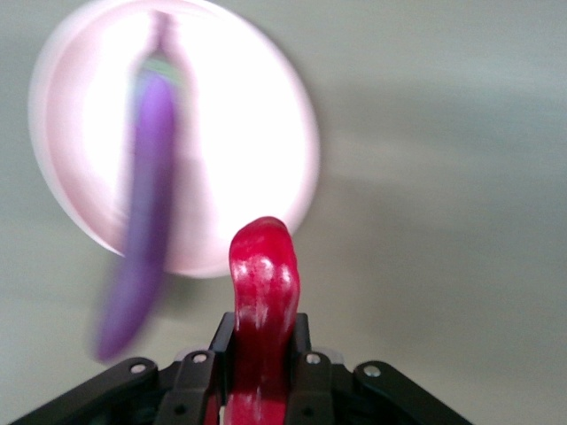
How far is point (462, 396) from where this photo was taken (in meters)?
0.324

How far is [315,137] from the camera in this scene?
0.817ft

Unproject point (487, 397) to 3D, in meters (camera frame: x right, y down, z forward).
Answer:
(0.190, 0.171, 0.321)

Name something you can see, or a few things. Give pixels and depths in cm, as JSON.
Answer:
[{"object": "chili", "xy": [262, 283], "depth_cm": 12.6}, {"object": "purple eggplant", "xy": [141, 231], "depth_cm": 22.2}]

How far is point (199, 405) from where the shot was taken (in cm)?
8.7

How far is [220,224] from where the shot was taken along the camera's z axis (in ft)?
0.889

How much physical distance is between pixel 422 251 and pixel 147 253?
0.676 feet

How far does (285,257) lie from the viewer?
0.421 ft

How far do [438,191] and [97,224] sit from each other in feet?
0.872

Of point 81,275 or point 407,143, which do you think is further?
point 81,275

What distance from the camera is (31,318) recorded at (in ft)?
1.122

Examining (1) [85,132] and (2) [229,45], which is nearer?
(2) [229,45]

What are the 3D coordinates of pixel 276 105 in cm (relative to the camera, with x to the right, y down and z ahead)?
(-0.6, -7.3, 22.7)

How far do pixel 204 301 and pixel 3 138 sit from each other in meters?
0.212

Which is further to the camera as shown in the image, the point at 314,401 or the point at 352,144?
the point at 352,144

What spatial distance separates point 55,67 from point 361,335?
0.316m

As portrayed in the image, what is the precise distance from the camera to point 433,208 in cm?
26.1

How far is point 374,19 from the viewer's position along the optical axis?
0.220 m
